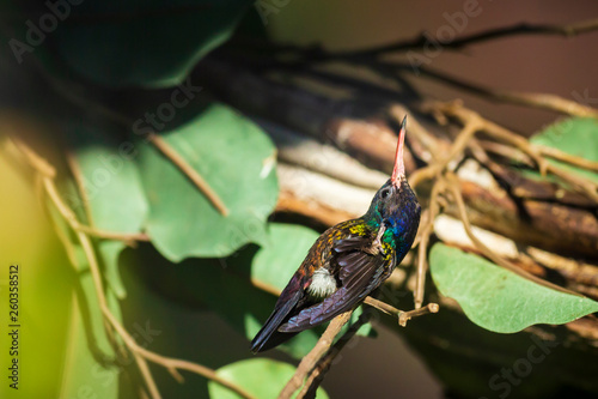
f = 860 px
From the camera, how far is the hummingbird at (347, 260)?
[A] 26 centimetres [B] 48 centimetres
[A]

